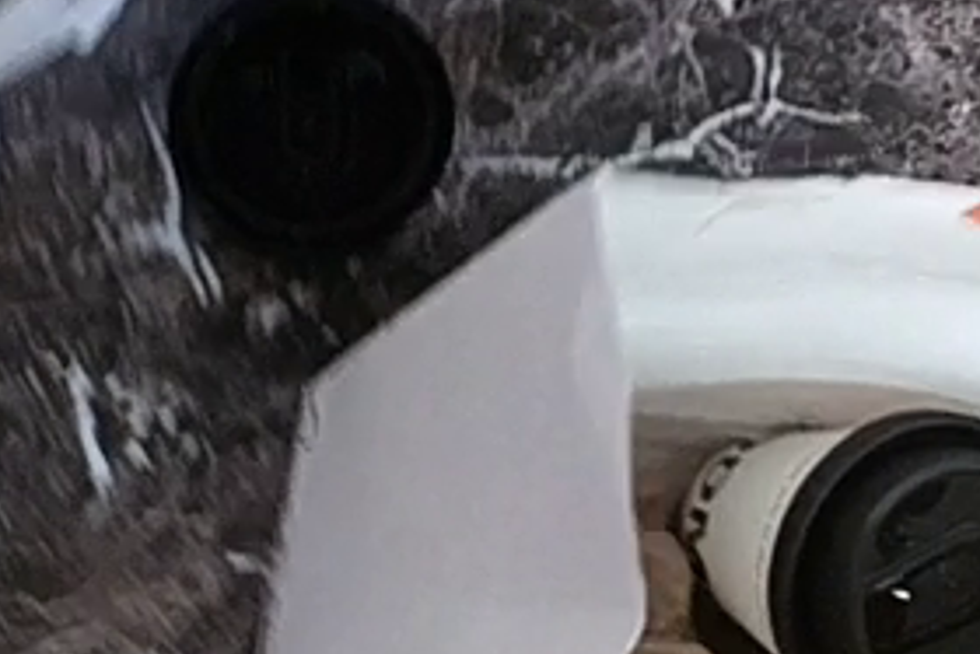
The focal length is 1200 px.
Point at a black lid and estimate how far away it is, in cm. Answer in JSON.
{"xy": [313, 117], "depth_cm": 38.9}
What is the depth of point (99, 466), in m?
0.370
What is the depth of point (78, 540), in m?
0.362
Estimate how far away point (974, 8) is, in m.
0.512
